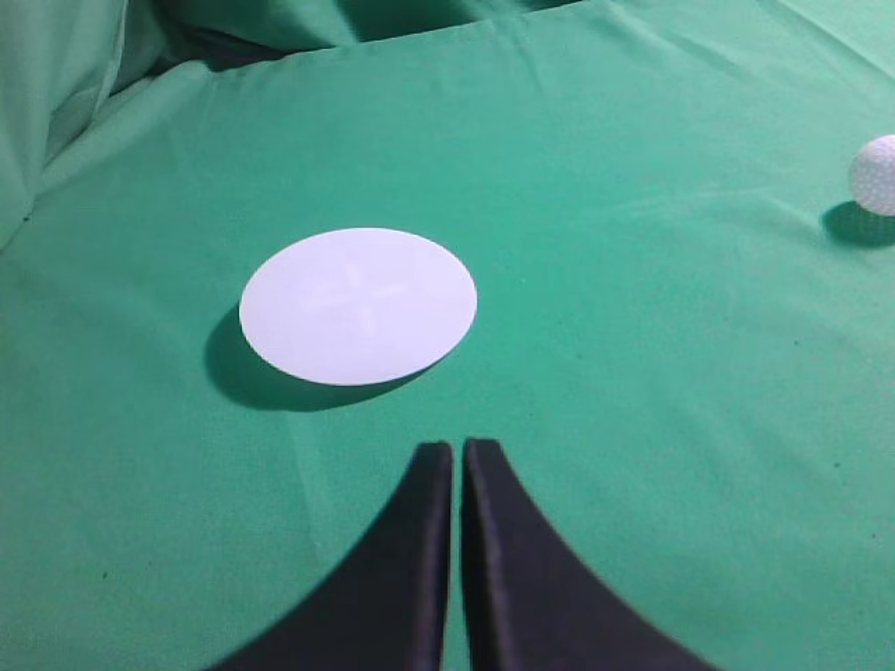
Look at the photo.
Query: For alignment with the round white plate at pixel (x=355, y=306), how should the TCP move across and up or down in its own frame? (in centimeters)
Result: left: 5.0 centimeters and down: 4.9 centimeters
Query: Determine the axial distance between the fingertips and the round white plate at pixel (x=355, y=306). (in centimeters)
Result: 22.2 centimeters
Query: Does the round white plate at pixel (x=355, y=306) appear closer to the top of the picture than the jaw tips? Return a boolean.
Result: true
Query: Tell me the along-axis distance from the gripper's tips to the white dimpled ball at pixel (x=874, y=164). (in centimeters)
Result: 23.8 centimeters
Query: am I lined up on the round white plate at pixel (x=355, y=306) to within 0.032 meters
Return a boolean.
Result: false
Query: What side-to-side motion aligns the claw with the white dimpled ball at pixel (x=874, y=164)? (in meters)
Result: right: 0.202 meters
